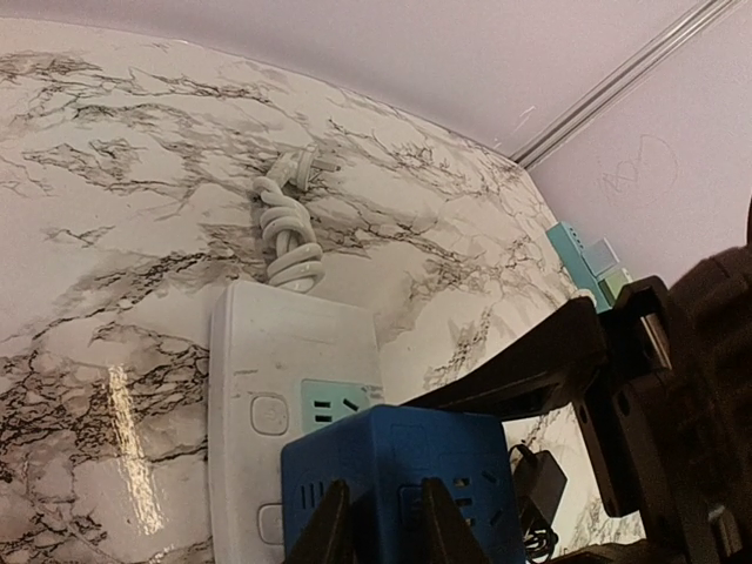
In the camera's view, would moving the gripper a little to the right bring it sideways nearer to the white power strip at (277, 340)?
no

If the camera image were accidentally flipped horizontally twice, which side of the gripper would the white power strip at (277, 340) be on, left or right?
left

If the camera focused exactly on the white power strip at (277, 340), would the blue cube at (382, 449) be blurred because it lies in front of the focus or behind the focus?
in front of the focus

